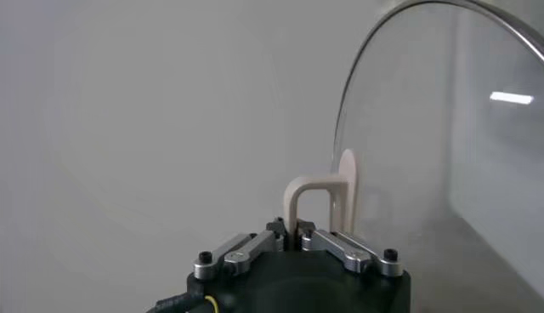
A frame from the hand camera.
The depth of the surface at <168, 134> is 66.3 centimetres.
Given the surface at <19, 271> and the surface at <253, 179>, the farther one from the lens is the surface at <19, 271>.
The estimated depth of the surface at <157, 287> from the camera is 81.9 centimetres.
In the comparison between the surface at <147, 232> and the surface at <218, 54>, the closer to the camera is the surface at <218, 54>.
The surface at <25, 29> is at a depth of 63.3 centimetres.
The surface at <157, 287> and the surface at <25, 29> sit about 73.5 centimetres from each other.
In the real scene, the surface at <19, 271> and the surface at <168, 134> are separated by 72.1 centimetres, point to point.
